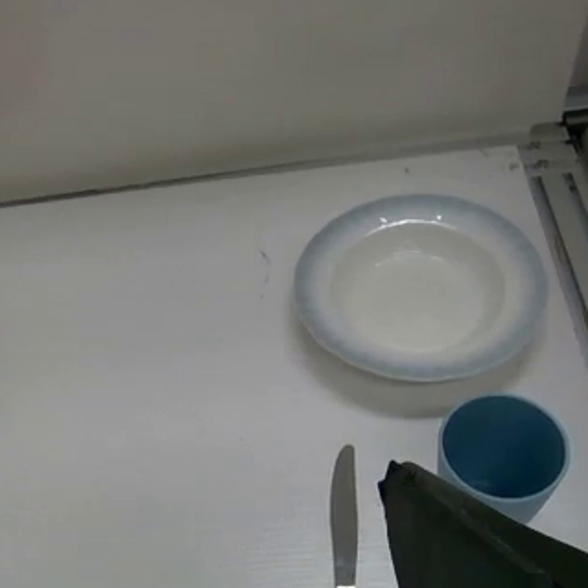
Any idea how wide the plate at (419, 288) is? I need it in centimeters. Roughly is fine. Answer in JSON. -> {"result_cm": 21}
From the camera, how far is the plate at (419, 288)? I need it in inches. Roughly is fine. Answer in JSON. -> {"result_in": 26}
